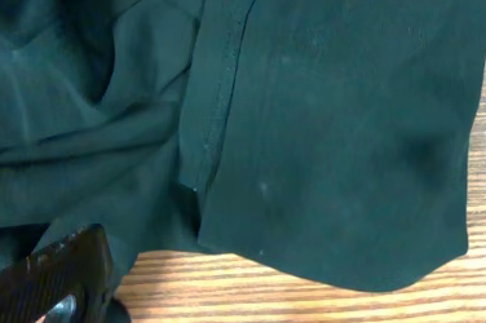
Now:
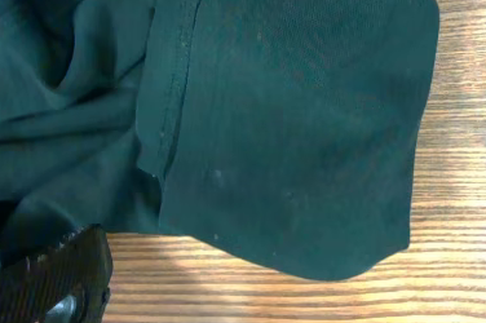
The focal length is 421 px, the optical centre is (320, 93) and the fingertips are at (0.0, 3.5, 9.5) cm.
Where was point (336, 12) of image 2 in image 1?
[395, 13]
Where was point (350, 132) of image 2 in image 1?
[405, 136]
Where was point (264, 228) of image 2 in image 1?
[311, 239]
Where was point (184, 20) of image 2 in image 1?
[232, 28]
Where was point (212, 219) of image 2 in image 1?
[255, 233]
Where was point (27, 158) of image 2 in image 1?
[60, 178]
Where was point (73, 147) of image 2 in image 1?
[108, 165]
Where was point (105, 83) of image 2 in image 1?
[145, 97]
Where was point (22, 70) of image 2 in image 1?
[61, 87]
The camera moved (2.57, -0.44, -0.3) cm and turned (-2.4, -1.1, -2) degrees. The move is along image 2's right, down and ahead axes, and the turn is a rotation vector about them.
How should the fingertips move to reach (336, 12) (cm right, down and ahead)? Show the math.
In image 1: (395, 13)
Lens distortion: small
Corrected for the turn = (395, 13) rotated by (2.4, 1.1, 2) degrees = (407, -3)
Parallax in x = 407 - 336 = 71 px
Pixels from centre = 407 - 320 = 87 px
Depth = (focal length · move right - pixels from centre · move ahead) / parallax = (421 · 2.57 - 87 · (-0.3)) / 71 = (1081.97 - (-26.1)) / 71 = 1108.07 / 71 = 15.6 cm
Right of the camera = (x - centre x) · depth / focal length = (336 - 320) · 15.6 / 421 = 0.6 cm
Down from the camera = (y - centre y) · depth / focal length = (12 - 93) · 15.6 / 421 = -3.0 cm
From the fingertips = (right, down, depth) - fingertips = (0.6, -3.0, 15.6) - (0.0, 3.5, 9.5) = (0.6, -6.5, 6.1) cm
Between the fingers? no
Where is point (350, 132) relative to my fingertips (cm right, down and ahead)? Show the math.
In image 1: (405, 136)
Lens distortion: small
Corrected for the turn = (405, 136) rotated by (2.4, 1.1, 2) degrees = (412, 121)
Parallax in x = 412 - 350 = 62 px
Pixels from centre = 412 - 320 = 92 px
Depth = (focal length · move right - pixels from centre · move ahead) / parallax = (421 · 2.57 - 92 · (-0.3)) / 62 = (1081.97 - (-27.6)) / 62 = 1109.57 / 62 = 17.9 cm
Right of the camera = (x - centre x) · depth / focal length = (350 - 320) · 17.9 / 421 = 1.3 cm
Down from the camera = (y - centre y) · depth / focal length = (132 - 93) · 17.9 / 421 = 1.7 cm
From the fingertips = (right, down, depth) - fingertips = (1.3, 1.7, 17.9) - (0.0, 3.5, 9.5) = (1.3, -1.8, 8.4) cm
Between the fingers? no
